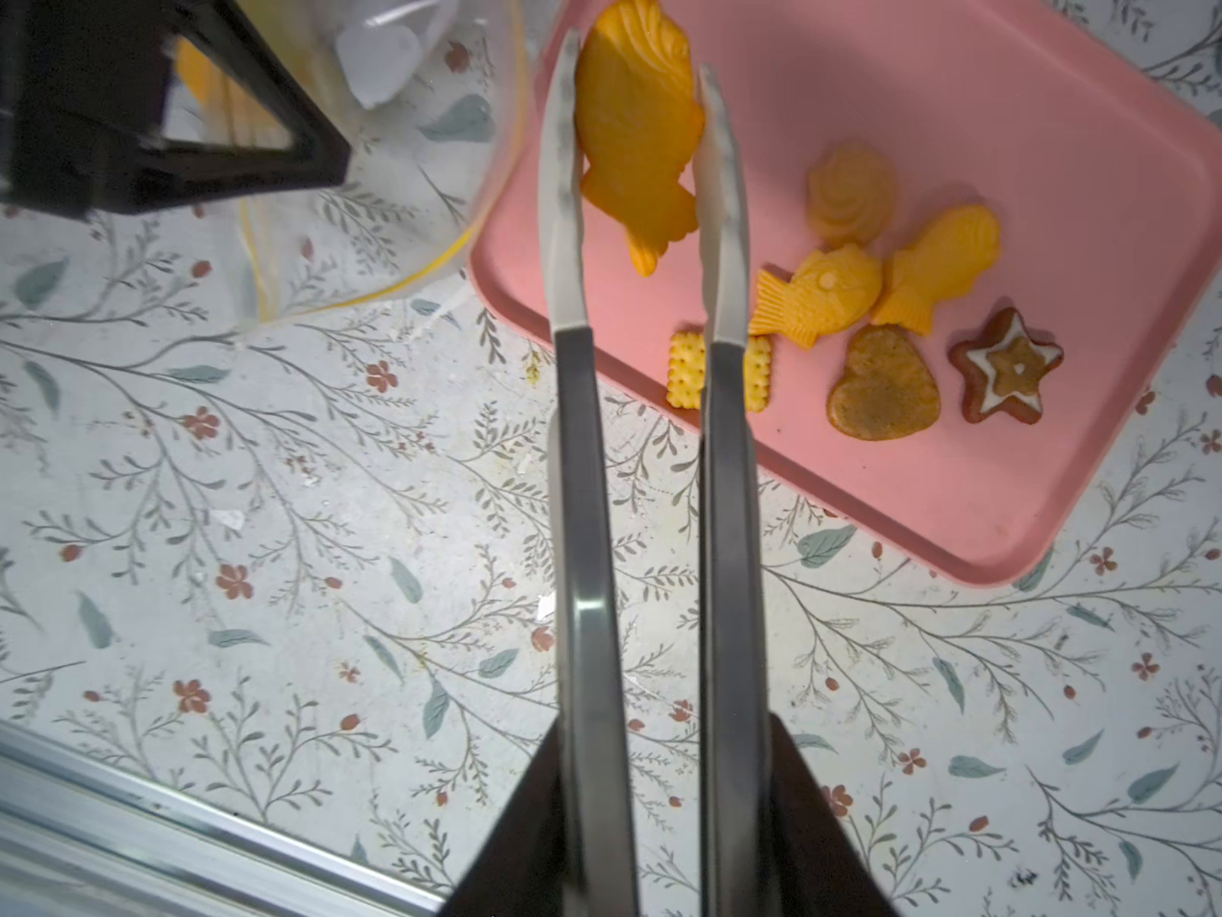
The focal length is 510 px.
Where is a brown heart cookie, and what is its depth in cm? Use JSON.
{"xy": [883, 403], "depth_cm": 23.7}
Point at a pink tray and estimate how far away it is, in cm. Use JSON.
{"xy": [1005, 109], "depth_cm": 23.3}
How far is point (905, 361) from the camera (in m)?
0.236
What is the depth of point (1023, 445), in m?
0.253
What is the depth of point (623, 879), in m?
0.060
